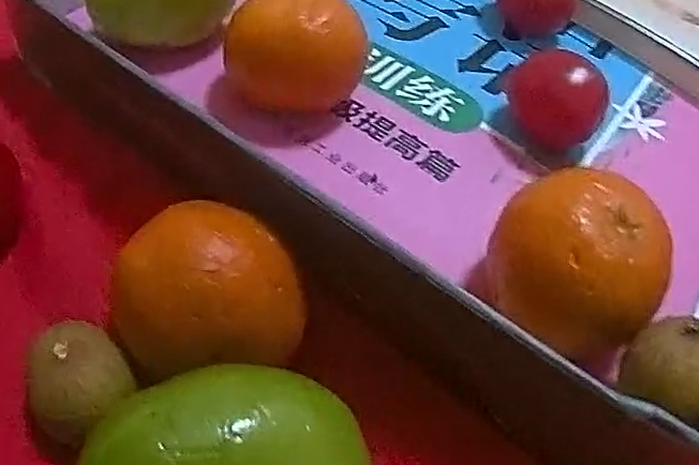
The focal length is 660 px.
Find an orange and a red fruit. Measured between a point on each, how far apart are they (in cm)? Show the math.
Orange: pixel (205, 288), depth ≈ 12.2 cm
Red fruit: pixel (556, 95), depth ≈ 16.4 cm
Difference in the image plane ≈ 9.9 cm
Depth difference = 16.4 - 12.2 = 4.2 cm
Total distance = sqrt(difference in the image plane^2 + depth difference^2) = sqrt(9.9^2 + 4.2^2) = 10.8 cm
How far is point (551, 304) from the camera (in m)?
0.124
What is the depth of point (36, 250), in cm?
15.4
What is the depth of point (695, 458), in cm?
10.3
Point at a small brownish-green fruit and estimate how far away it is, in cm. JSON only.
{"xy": [675, 366], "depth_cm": 11.4}
